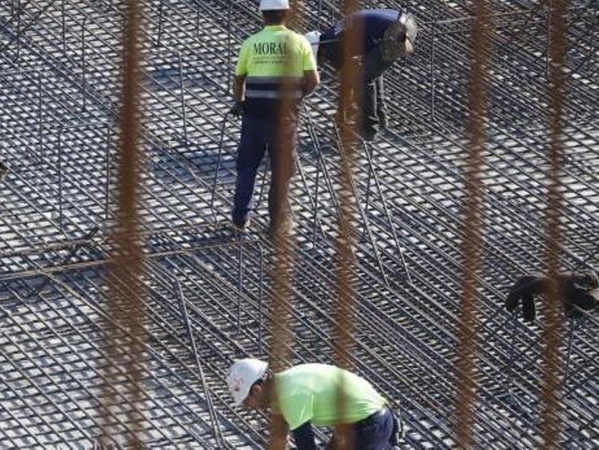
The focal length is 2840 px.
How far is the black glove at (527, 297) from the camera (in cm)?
1413.3
